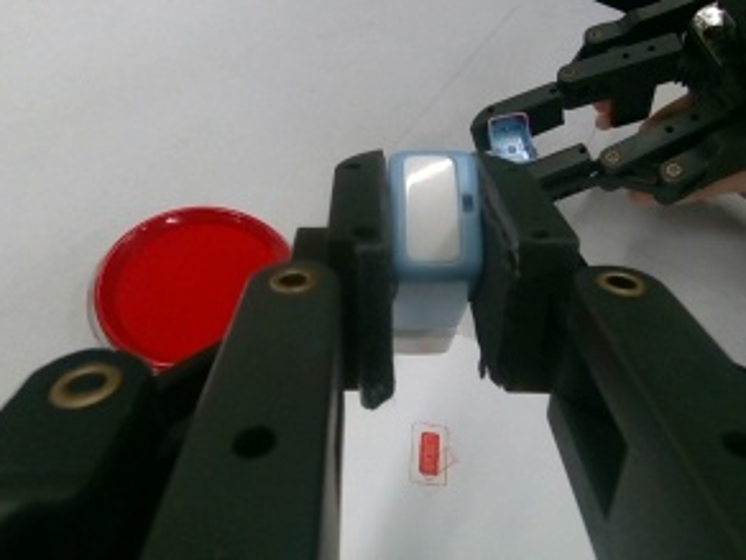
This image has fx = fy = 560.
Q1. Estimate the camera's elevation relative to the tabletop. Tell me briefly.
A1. The camera is at 20.1 centimetres.

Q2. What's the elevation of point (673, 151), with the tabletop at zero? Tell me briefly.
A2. It's 7.8 centimetres up.

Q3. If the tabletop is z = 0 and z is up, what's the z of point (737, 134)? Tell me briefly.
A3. It's 9.2 centimetres up.

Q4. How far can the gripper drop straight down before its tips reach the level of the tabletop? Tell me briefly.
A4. The drop is 12.1 centimetres.

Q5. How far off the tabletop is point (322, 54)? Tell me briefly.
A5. It's 0.0 centimetres up.

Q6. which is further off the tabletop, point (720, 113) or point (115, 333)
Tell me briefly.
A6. It's point (720, 113).

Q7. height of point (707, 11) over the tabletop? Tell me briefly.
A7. It's 11.1 centimetres up.

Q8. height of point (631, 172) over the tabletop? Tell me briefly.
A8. It's 6.9 centimetres up.

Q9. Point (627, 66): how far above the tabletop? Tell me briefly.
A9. Its height is 8.6 centimetres.

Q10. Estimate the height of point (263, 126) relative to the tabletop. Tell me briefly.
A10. It's 0.0 centimetres up.

